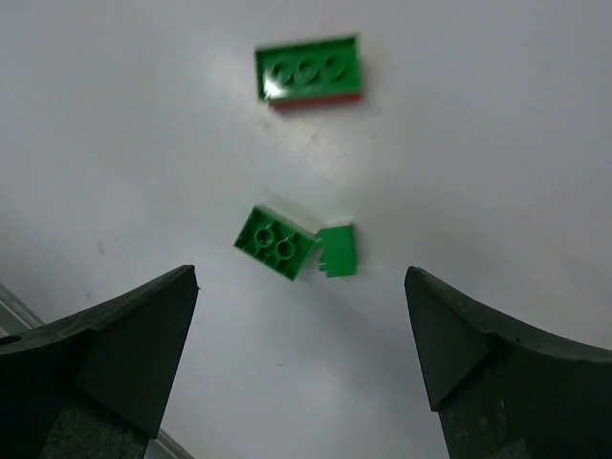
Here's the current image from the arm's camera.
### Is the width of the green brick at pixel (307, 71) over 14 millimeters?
yes

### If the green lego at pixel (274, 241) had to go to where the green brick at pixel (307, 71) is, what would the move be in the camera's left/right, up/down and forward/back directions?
right 22 millimeters / up 105 millimeters / back 23 millimeters

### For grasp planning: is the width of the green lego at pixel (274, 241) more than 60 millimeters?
no

